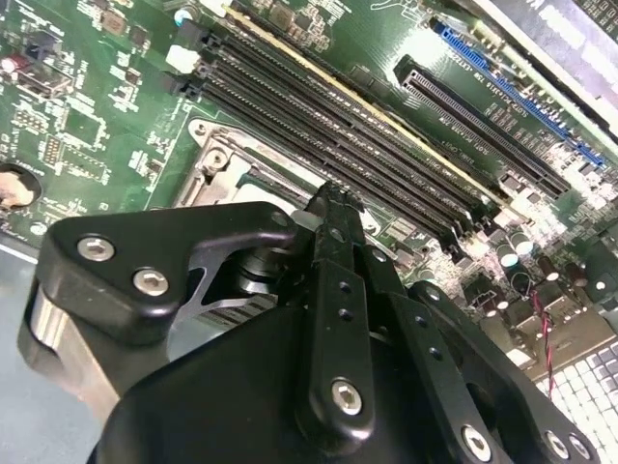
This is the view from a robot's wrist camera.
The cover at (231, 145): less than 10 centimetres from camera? Nope
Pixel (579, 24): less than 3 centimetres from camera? Nope
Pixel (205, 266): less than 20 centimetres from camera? Yep
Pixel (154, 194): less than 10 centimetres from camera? Nope
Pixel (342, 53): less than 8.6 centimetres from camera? Nope
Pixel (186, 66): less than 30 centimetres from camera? Yep
